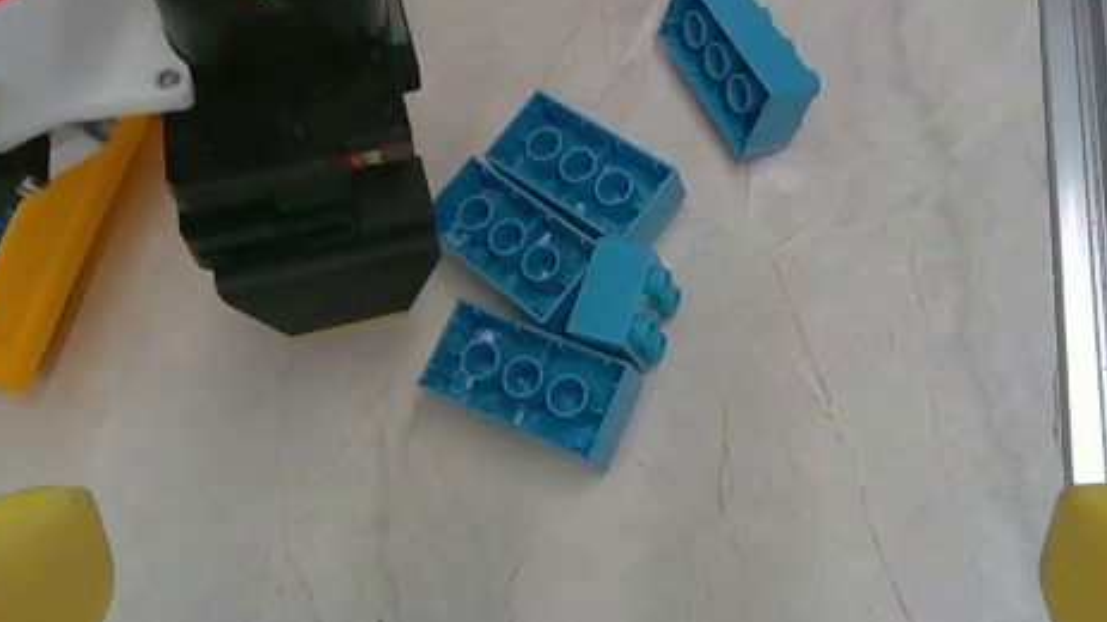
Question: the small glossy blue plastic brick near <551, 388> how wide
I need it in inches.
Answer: It's about 1.2in across.

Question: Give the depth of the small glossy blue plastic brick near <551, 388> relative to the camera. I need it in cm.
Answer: Approximately 28.6cm.

